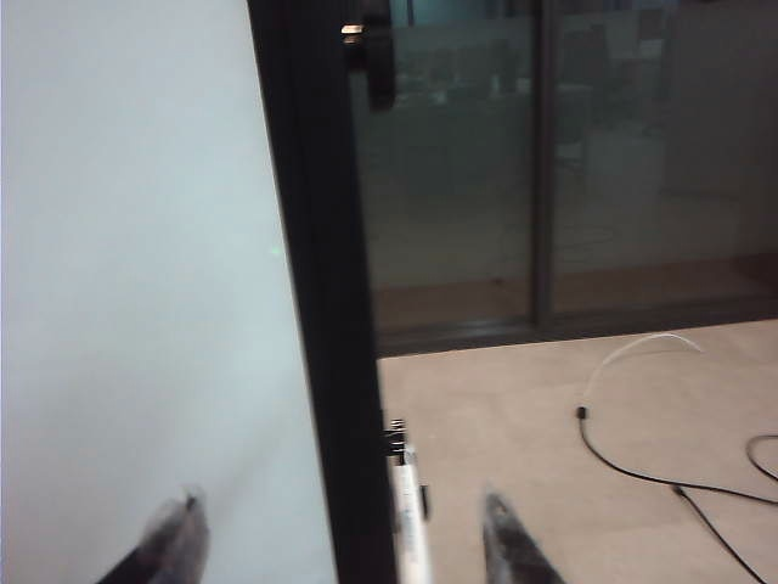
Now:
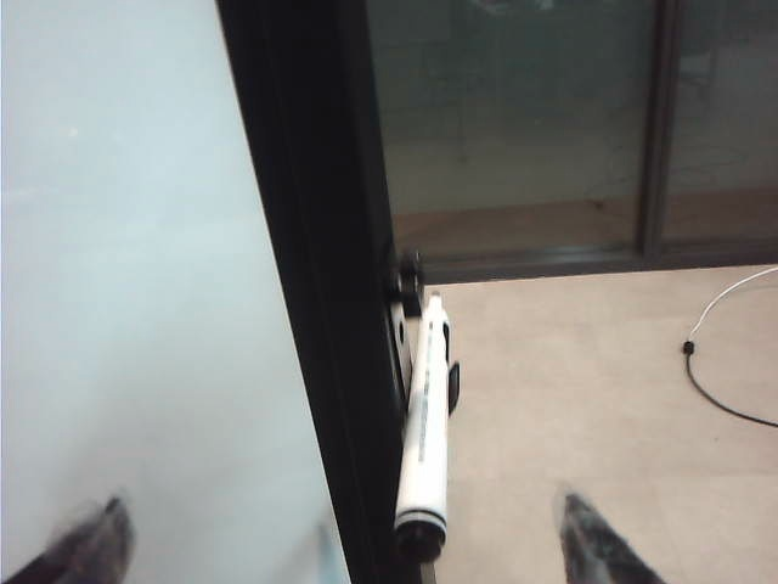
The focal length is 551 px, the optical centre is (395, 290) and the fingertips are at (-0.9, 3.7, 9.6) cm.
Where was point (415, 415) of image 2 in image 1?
[403, 529]
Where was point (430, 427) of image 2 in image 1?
[416, 537]
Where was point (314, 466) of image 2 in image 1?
[323, 567]
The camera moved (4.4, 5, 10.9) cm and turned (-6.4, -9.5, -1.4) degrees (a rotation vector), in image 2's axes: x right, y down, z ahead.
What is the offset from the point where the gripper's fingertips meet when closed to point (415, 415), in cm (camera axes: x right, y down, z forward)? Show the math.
In image 1: (403, 529)
Lens distortion: small
Corrected for the turn = (403, 529) rotated by (6.4, 9.5, 1.4) degrees = (488, 463)
Parallax in x = 488 − 415 = 73 px
Pixels from centre = 488 − 395 = 93 px
Depth = (focal length × move right − pixels from centre × move ahead) ÷ parallax = (551 × 4.4 − 93 × 10.9) ÷ 73 = (2424.4 − 1013.7) ÷ 73 = 1410.7 ÷ 73 = 19.3 cm
Right of the camera = (x − centre x) × depth ÷ focal length = (415 − 395) × 19.3 ÷ 551 = 0.7 cm
Down from the camera = (y − centre y) × depth ÷ focal length = (415 − 290) × 19.3 ÷ 551 = 4.4 cm
Offset = (right, down, depth) − fingertips = (0.7, 4.4, 19.3) − (-0.9, 3.7, 9.6) = (1.6, 0.7, 9.7) cm
Between the fingers? no
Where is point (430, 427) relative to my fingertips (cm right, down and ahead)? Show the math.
In image 1: (416, 537)
Lens distortion: small
Corrected for the turn = (416, 537) rotated by (6.4, 9.5, 1.4) degrees = (501, 472)
Parallax in x = 501 − 430 = 71 px
Pixels from centre = 501 − 395 = 106 px
Depth = (focal length × move right − pixels from centre × move ahead) ÷ parallax = (551 × 4.4 − 106 × 10.9) ÷ 71 = (2424.4 − 1155.4) ÷ 71 = 1269 ÷ 71 = 17.9 cm
Right of the camera = (x − centre x) × depth ÷ focal length = (430 − 395) × 17.9 ÷ 551 = 1.1 cm
Down from the camera = (y − centre y) × depth ÷ focal length = (427 − 290) × 17.9 ÷ 551 = 4.5 cm
Offset = (right, down, depth) − fingertips = (1.1, 4.5, 17.9) − (-0.9, 3.7, 9.6) = (2.0, 0.8, 8.3) cm
Between the fingers? no
